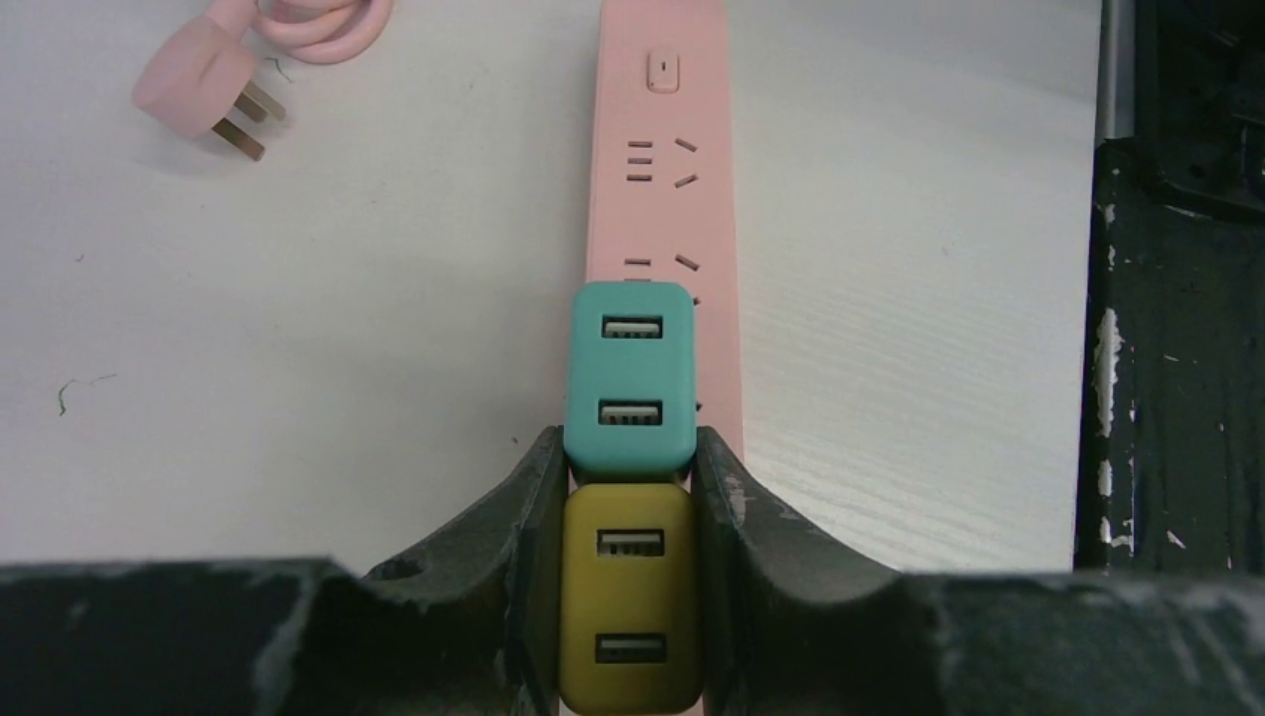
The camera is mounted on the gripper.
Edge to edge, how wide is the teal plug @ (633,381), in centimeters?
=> 2.5 cm
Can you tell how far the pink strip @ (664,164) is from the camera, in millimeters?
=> 198 mm
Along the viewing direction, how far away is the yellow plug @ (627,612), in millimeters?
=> 112 mm
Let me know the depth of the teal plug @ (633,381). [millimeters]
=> 125 mm
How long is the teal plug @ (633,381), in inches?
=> 1.6 in
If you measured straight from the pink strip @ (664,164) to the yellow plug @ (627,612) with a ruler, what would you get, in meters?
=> 0.136 m
